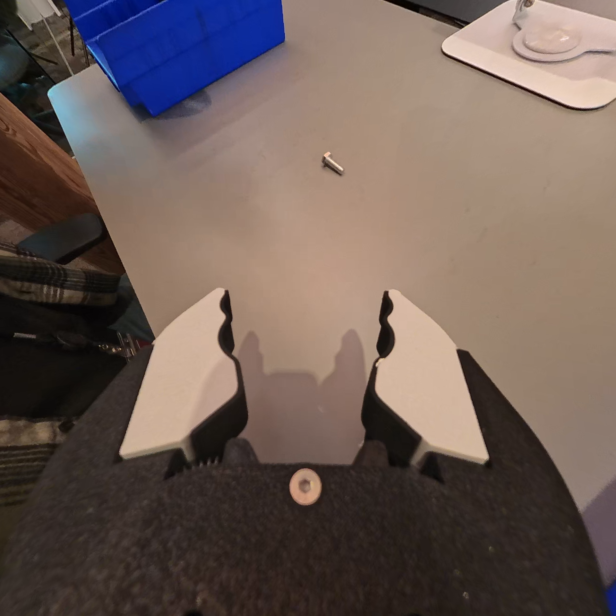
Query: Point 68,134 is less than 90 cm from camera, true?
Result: yes
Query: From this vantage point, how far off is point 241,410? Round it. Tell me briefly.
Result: 7 cm from the camera.
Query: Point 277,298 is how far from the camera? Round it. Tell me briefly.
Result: 26 cm.
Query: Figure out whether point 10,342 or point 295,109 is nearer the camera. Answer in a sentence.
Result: It's point 10,342.
